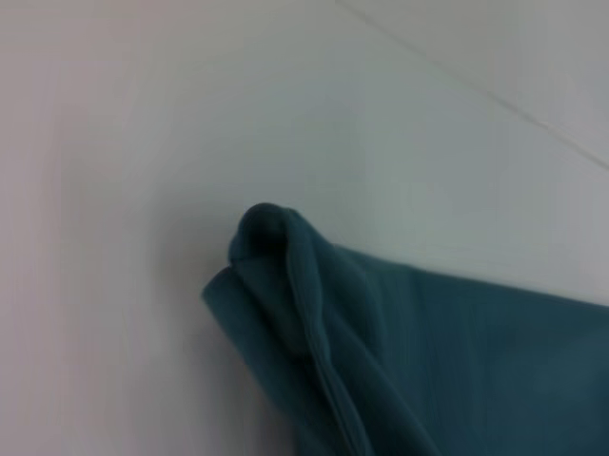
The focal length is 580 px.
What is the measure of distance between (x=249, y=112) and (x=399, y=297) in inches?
4.94

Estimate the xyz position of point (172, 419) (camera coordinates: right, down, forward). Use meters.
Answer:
(-0.045, 0.068, 0.211)

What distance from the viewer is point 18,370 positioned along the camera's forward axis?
18.6cm

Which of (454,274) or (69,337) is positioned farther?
(454,274)

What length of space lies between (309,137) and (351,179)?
0.032 m

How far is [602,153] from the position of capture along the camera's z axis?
0.543m

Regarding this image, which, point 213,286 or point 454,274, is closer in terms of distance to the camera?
point 213,286

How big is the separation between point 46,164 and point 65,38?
5.9cm

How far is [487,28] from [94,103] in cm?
37.1

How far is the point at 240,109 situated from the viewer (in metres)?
0.282

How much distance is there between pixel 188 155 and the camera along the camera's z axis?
10.00 inches

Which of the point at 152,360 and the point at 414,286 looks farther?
the point at 414,286

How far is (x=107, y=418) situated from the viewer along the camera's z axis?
19.7cm

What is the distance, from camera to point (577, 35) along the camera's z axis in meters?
0.627

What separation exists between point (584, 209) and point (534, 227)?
91mm

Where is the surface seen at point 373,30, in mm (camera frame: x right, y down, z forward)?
(49, -131, 380)

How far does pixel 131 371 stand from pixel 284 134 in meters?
0.143

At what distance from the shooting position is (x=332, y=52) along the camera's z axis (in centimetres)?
34.4

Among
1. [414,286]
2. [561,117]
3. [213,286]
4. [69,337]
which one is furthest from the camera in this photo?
[561,117]

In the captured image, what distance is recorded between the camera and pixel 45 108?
8.68 inches

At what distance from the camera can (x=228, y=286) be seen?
0.806 feet

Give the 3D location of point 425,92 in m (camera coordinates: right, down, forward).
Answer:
(0.086, -0.094, 0.391)

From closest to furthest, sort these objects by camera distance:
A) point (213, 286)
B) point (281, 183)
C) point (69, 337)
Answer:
point (69, 337) → point (213, 286) → point (281, 183)
